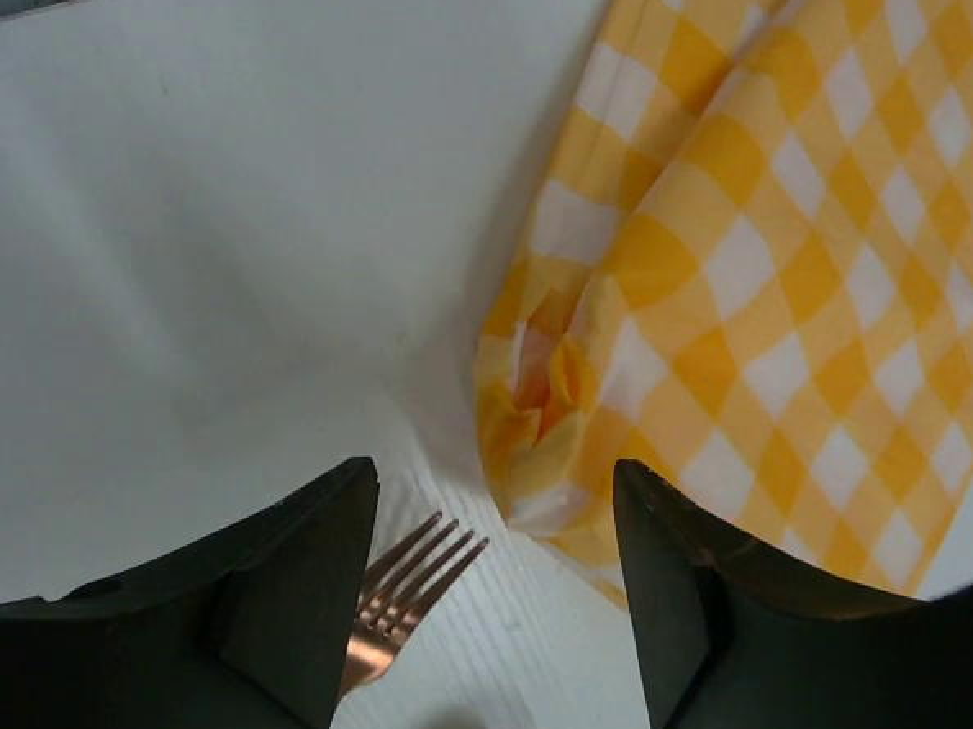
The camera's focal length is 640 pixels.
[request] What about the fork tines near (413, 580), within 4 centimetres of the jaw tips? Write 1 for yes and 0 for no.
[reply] 0
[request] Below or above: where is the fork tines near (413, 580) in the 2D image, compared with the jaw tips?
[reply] below
